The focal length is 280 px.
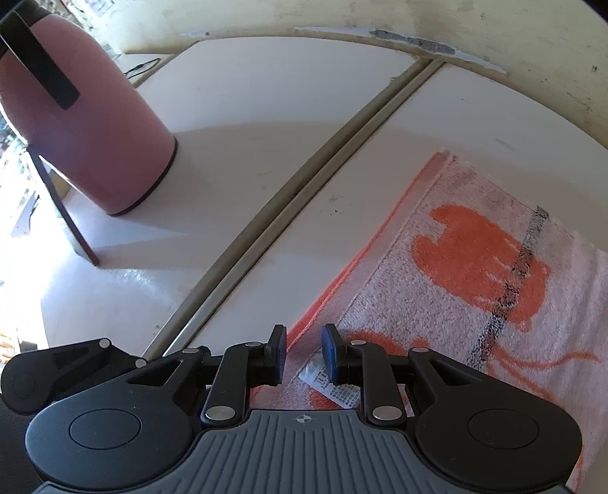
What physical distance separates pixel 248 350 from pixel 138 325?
0.513ft

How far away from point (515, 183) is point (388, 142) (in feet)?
0.36

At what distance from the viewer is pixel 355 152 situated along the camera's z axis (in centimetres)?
21.3

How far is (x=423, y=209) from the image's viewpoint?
17.7cm

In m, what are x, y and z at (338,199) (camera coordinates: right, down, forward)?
(0.023, -0.043, 0.197)

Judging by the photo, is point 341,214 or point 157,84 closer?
point 341,214

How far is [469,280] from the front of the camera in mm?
149

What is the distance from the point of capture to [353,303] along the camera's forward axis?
0.530 feet

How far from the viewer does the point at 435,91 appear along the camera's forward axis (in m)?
0.23

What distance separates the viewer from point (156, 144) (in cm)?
26.5

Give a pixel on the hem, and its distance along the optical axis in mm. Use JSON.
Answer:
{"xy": [334, 288], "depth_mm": 169}

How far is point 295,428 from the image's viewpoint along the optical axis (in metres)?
0.05

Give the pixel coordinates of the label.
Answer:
(335, 390)

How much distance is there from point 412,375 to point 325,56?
1.253 ft

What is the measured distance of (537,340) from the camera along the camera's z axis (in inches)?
4.67

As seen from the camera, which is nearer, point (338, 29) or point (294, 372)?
point (294, 372)

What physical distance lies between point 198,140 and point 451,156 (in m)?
0.25

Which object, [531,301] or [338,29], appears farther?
[338,29]

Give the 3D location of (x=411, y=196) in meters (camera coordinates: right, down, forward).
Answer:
(0.073, -0.044, 0.183)
